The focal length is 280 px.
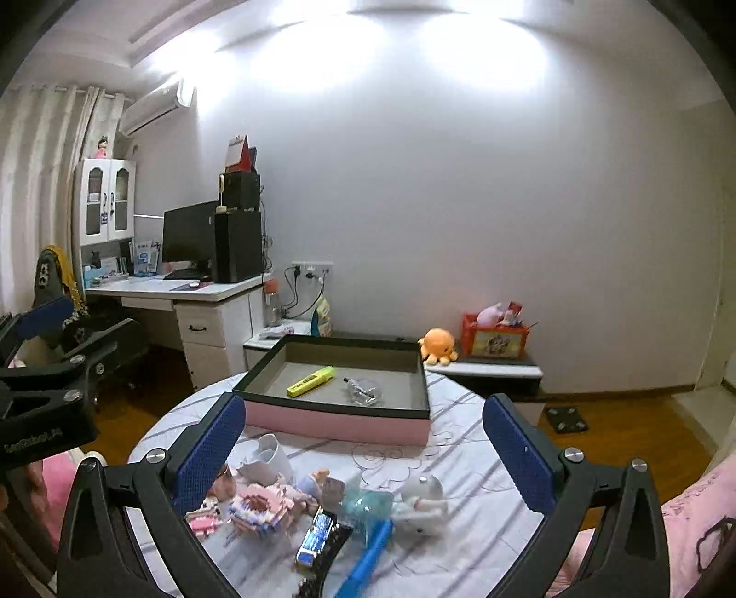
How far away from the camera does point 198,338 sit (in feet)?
3.918

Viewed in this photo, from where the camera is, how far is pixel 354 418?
0.350 meters

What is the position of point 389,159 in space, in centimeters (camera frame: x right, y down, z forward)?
(14.4, -81.5, 131.9)

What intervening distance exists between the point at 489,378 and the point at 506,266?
615mm

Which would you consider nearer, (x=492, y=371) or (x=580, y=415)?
(x=492, y=371)

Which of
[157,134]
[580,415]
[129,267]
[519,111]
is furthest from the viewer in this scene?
[129,267]

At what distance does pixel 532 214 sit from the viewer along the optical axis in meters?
1.255

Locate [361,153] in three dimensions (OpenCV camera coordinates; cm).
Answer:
(-0.3, -86.1, 133.4)

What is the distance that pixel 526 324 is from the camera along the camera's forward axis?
142.3 cm

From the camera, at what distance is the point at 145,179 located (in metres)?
1.618

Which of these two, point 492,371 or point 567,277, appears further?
point 567,277

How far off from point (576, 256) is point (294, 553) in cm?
176.6

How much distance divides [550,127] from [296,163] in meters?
1.490

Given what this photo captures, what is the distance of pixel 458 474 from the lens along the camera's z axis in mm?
291

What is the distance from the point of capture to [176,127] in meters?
1.454

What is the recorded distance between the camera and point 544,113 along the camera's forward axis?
1.052 meters

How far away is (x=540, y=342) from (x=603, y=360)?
0.591 meters
